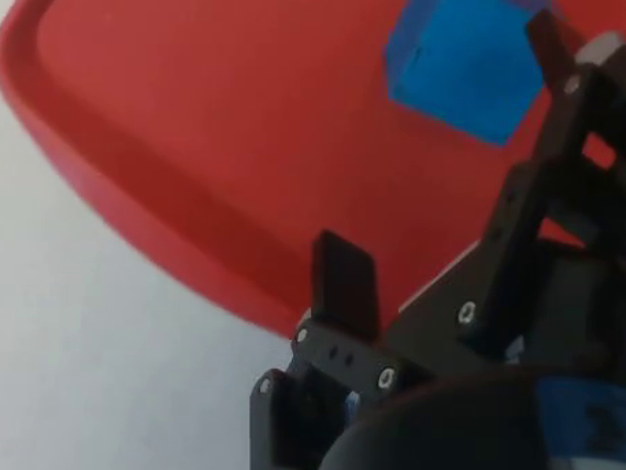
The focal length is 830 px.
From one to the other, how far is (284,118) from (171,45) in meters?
0.06

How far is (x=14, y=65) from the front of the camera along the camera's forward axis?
34.4 cm

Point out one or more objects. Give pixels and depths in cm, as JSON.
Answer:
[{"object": "block", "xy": [465, 44], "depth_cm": 29.1}]

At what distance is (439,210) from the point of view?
0.39 m

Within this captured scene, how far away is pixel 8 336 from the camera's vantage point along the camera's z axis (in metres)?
0.44

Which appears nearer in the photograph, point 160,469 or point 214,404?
point 214,404

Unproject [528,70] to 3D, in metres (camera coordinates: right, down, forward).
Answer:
(0.076, -0.058, 0.295)

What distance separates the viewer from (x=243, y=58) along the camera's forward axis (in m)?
0.35

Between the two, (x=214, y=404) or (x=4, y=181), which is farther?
(x=214, y=404)

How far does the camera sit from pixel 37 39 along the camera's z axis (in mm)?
346

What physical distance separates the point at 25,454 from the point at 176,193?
221mm

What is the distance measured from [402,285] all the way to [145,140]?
14.3 cm

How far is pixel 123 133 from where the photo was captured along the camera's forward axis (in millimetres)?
367

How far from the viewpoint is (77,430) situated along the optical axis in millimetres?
484

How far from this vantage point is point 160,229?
368mm

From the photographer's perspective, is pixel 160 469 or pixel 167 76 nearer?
pixel 167 76

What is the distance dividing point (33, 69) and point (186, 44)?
65 mm

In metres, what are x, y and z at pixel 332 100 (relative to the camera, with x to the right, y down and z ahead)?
(0.008, -0.058, 0.359)
